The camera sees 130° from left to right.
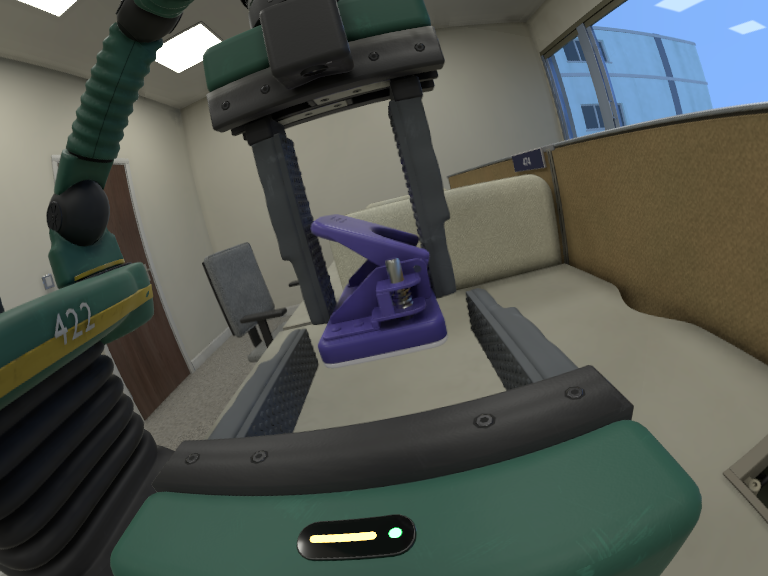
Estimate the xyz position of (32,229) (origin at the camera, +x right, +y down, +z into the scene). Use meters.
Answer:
(-2.153, -0.358, 1.239)

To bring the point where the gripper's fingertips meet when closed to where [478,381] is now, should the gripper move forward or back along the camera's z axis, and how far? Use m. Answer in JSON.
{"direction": "forward", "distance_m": 0.234}

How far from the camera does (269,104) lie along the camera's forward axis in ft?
0.425

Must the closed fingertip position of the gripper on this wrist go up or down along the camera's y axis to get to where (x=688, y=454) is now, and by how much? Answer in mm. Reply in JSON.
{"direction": "down", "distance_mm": 124}

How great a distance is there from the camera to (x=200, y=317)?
308.7 centimetres

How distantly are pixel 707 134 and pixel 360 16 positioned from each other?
1.449 ft

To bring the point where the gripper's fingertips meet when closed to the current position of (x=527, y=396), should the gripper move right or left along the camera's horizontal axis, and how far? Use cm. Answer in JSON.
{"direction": "right", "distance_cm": 2.8}

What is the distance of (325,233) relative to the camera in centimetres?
13.8

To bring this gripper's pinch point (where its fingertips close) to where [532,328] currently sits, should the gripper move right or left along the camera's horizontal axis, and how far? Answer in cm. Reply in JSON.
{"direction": "right", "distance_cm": 5.2}

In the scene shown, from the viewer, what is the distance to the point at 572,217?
0.695 m

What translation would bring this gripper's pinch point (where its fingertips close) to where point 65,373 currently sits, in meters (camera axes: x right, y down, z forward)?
(-0.359, 0.072, 0.065)

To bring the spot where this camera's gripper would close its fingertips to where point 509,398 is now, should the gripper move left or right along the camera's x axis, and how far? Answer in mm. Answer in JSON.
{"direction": "right", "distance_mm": 24}

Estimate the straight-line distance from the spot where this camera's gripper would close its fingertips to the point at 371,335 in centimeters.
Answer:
5.6

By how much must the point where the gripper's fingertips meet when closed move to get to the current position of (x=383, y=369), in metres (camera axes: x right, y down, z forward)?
(-0.004, 0.104, 0.333)

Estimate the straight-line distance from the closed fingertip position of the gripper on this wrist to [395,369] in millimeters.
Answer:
340

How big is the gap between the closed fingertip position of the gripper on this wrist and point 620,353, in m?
0.366

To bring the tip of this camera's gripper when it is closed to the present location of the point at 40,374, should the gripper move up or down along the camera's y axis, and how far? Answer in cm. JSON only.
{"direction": "down", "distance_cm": 5.0}

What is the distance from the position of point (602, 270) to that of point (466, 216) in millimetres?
332

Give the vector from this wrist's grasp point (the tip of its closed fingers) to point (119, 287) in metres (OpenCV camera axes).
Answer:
(-0.303, -0.024, 0.117)

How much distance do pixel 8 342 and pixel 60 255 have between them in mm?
259
